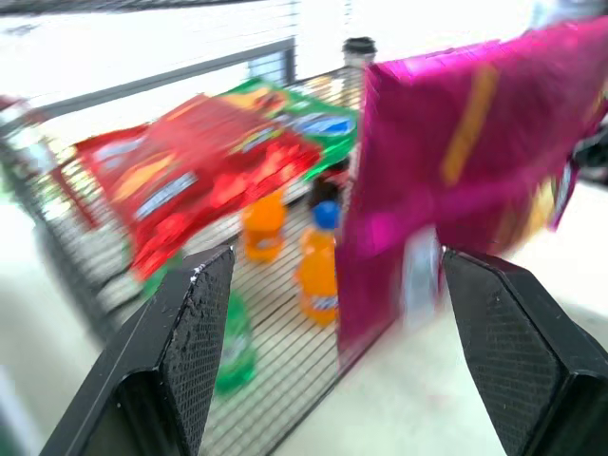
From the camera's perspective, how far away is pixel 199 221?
237 mm

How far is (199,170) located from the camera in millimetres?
251

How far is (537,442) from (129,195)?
0.255 m

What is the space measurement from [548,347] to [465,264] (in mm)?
32

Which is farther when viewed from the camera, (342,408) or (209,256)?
(342,408)

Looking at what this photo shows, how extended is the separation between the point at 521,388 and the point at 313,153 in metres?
0.216

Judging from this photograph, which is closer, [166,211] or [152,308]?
[152,308]

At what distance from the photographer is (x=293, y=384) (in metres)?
0.387

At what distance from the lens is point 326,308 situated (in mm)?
413

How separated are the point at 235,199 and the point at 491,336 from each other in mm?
191

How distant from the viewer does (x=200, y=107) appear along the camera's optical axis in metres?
0.338

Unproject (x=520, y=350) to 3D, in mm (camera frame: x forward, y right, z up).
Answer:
(68, 39, -22)

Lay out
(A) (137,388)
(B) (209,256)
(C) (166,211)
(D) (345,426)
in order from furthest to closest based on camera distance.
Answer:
(D) (345,426)
(C) (166,211)
(B) (209,256)
(A) (137,388)

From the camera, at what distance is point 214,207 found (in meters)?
0.239

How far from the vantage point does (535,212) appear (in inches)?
7.43

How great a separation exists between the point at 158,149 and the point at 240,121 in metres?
0.069

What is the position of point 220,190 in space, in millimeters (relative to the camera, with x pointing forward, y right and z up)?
(244, -54, 26)

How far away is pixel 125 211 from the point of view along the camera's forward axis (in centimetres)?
24.3

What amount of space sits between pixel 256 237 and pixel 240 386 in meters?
0.169

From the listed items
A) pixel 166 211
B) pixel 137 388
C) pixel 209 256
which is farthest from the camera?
pixel 166 211

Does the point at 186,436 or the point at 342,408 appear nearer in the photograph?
the point at 186,436

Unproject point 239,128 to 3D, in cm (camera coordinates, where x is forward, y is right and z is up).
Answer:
(28.6, -4.9, 7.8)

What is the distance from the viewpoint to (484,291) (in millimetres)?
81
